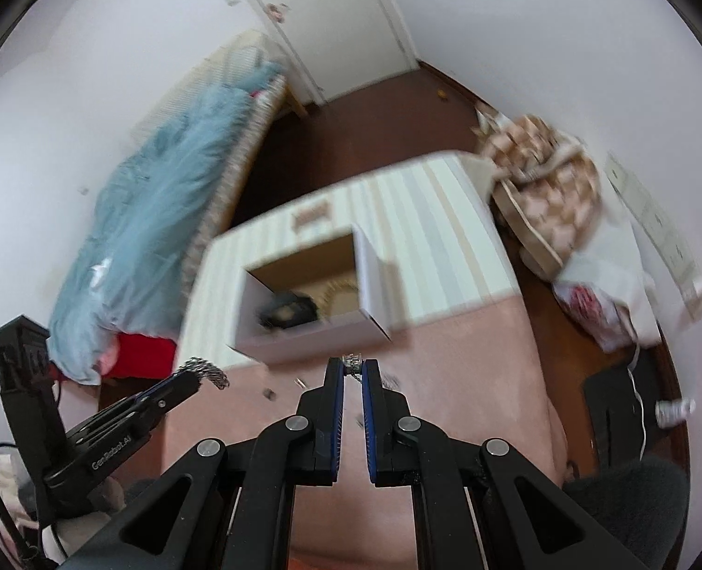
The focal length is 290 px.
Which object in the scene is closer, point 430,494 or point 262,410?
point 430,494

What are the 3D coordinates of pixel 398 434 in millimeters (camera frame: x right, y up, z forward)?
(13, -40, 70)

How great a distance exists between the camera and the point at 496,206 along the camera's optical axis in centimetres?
70.3

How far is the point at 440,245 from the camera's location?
0.357 metres

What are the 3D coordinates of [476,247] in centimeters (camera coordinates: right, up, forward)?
(15.7, 4.8, 33.2)

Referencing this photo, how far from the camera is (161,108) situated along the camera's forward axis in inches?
67.73

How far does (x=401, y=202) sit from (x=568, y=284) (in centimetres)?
45.9

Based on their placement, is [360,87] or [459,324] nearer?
[459,324]

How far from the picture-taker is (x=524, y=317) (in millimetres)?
267

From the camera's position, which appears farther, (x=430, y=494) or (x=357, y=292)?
(x=357, y=292)

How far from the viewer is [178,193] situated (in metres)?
0.657

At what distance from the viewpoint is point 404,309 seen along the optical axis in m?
0.332

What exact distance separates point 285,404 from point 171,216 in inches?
22.03

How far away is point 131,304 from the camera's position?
19.11 inches

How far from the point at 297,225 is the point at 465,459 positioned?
0.487m

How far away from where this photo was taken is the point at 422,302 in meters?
0.327

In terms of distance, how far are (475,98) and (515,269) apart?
1076 mm
